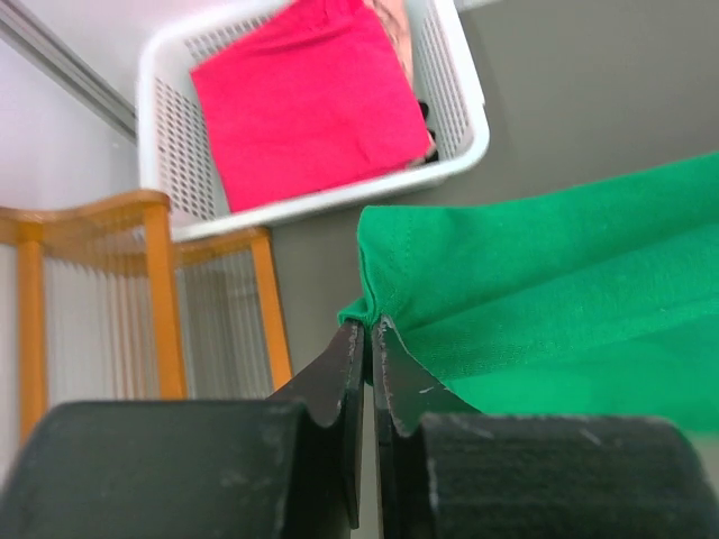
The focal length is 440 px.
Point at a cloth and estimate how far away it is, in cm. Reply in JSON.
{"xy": [308, 101], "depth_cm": 49.0}
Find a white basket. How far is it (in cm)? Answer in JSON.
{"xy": [175, 162], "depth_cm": 48.8}
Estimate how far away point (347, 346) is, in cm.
11.2
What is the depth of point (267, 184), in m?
0.490
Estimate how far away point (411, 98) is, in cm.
46.1
